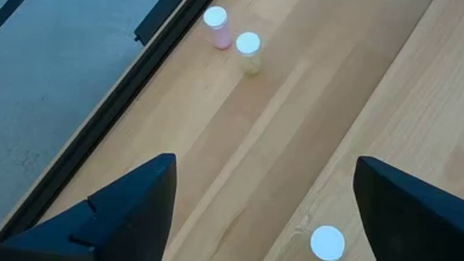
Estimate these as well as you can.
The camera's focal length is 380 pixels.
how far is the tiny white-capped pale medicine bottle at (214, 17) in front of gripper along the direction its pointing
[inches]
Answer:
approximately 13.9 inches
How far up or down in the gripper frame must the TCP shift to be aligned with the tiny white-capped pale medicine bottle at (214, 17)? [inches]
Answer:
up: 0.2 inches
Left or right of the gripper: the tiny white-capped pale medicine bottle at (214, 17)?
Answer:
left
